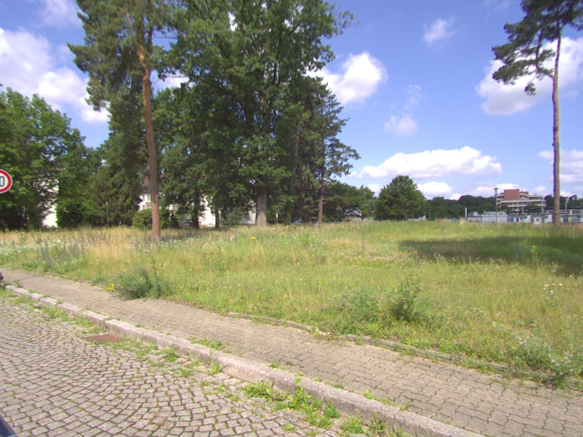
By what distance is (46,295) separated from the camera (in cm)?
799

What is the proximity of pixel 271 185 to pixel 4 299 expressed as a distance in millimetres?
27328

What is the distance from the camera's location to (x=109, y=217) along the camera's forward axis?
70.6 m

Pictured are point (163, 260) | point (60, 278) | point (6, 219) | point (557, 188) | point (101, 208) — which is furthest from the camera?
point (101, 208)

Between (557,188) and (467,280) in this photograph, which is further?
(557,188)

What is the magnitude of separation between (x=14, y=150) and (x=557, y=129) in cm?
5475

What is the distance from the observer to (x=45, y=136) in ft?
136

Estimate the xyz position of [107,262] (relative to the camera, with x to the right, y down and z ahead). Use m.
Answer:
(-6.02, 1.40, 11.96)

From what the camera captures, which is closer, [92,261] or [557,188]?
[92,261]

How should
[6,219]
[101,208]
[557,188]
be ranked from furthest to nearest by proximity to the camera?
1. [101,208]
2. [6,219]
3. [557,188]

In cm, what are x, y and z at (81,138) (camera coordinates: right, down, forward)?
(-2727, -1010, 4733)

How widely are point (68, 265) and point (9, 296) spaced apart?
70.0 inches

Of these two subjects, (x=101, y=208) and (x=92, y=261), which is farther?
(x=101, y=208)

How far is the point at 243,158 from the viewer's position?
32626 millimetres

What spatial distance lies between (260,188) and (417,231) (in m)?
14.2

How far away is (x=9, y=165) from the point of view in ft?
109

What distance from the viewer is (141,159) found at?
76.4 feet

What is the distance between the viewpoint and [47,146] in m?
42.9

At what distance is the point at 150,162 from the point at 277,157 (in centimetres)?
1863

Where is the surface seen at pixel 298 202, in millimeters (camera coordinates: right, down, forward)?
(827, -1835, 44365)

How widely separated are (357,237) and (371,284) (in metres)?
15.3

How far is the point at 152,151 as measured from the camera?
870 inches

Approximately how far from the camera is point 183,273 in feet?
34.1
